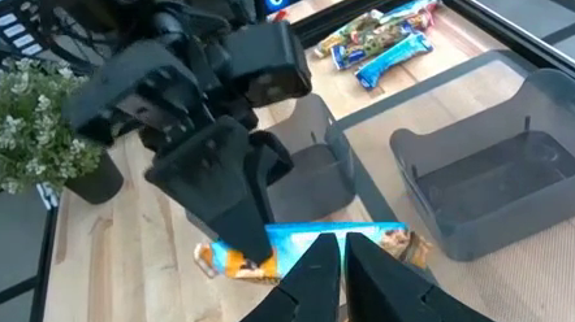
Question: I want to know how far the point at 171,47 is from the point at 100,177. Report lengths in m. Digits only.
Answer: 0.431

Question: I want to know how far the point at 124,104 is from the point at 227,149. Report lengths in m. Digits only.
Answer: 0.061

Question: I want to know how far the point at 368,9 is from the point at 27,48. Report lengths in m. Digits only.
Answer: 1.476

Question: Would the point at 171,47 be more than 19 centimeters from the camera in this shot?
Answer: yes

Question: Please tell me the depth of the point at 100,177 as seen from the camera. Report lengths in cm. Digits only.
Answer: 63.0

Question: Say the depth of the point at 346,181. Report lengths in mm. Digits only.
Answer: 489

